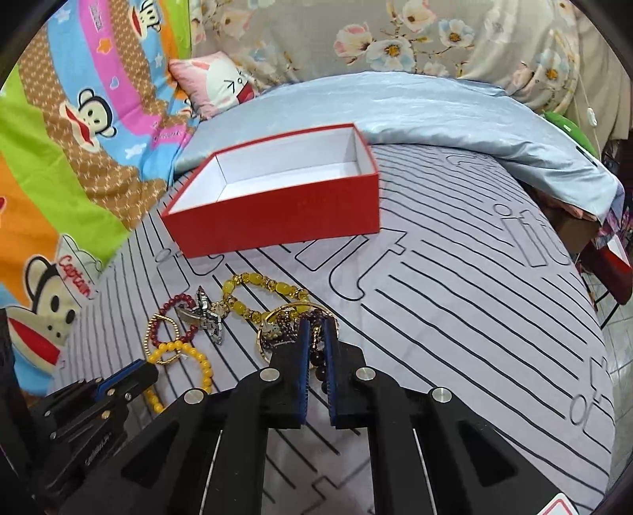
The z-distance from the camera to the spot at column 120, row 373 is 12 cm.
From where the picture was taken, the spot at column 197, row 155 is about 45 cm away.
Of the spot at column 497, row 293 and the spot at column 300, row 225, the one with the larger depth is the spot at column 300, row 225.
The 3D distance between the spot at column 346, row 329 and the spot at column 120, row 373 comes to 18 cm.
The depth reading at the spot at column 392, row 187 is 29 cm.
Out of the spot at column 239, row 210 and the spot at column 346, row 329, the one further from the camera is the spot at column 239, row 210.
